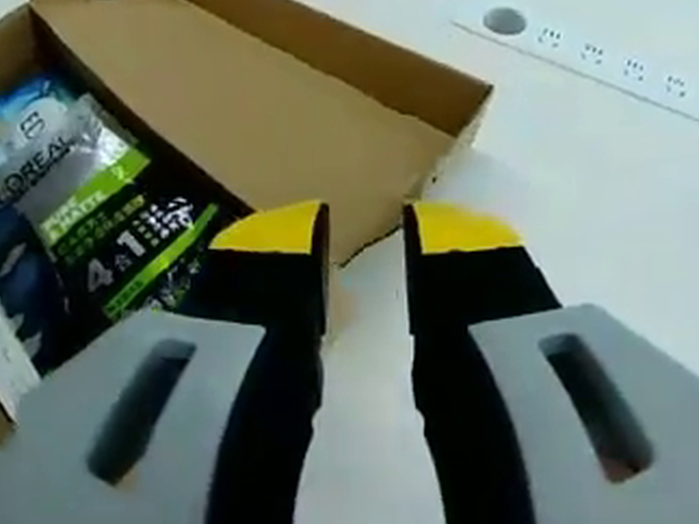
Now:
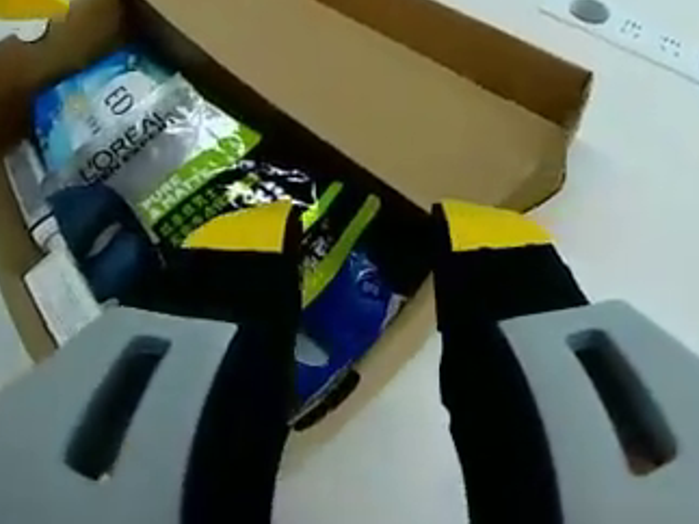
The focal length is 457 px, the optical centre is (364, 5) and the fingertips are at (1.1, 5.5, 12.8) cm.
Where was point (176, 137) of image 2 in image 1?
[78, 160]
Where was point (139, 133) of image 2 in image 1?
[46, 157]
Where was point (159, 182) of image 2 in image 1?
[58, 205]
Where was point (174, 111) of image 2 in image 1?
[77, 136]
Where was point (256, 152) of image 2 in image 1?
[142, 176]
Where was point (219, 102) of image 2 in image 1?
[117, 127]
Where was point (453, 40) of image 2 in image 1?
[347, 56]
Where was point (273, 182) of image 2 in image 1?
[156, 205]
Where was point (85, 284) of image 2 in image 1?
out of view
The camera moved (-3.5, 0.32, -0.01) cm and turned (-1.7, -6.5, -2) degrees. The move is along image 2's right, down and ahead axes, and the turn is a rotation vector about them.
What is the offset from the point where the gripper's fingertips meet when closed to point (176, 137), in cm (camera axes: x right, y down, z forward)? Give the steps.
Match in image 1: (78, 160)
Lens distortion: too large to triangulate
Depth by eye ≈ 21.7 cm
Right of the camera ≈ -9.8 cm
Down from the camera ≈ 6.9 cm
Offset = (right, down, depth) - fingertips = (-9.8, 6.9, 21.7) - (1.1, 5.5, 12.8) = (-10.9, 1.4, 8.9) cm
Between the fingers? no
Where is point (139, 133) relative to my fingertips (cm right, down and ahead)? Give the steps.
Match in image 1: (46, 157)
Lens distortion: too large to triangulate
Depth by eye ≈ 22.5 cm
Right of the camera ≈ -12.5 cm
Down from the camera ≈ 7.1 cm
Offset = (right, down, depth) - fingertips = (-12.5, 7.1, 22.5) - (1.1, 5.5, 12.8) = (-13.6, 1.6, 9.7) cm
Between the fingers? no
